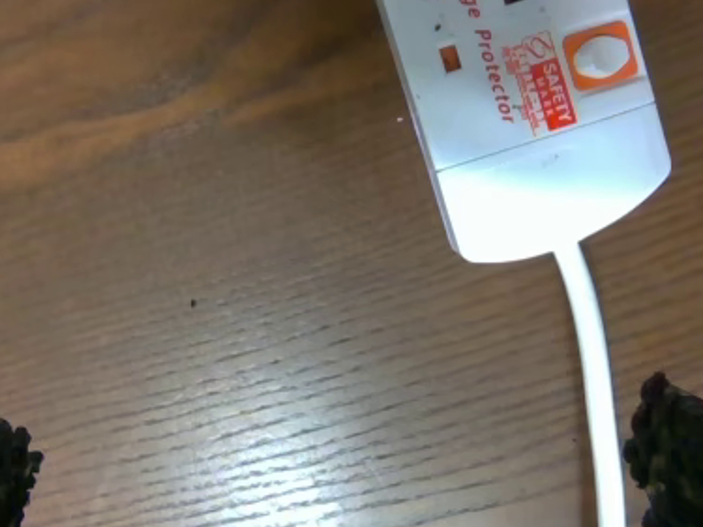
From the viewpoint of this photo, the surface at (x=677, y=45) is 8 in away.
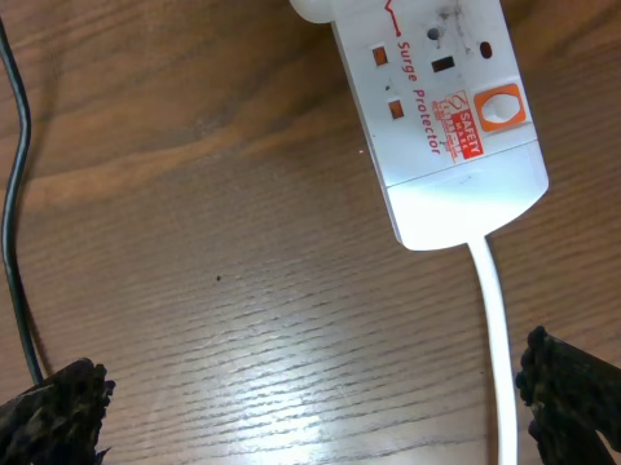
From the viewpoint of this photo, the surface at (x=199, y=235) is 8 in away.
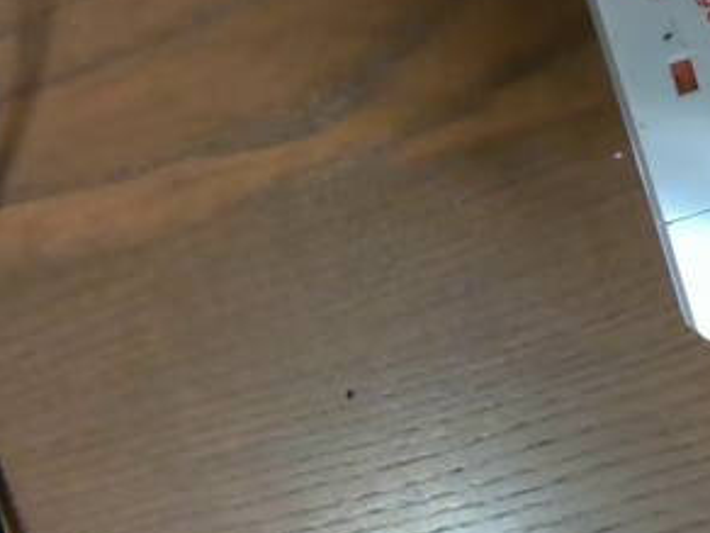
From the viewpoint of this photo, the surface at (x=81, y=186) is 9 in away.
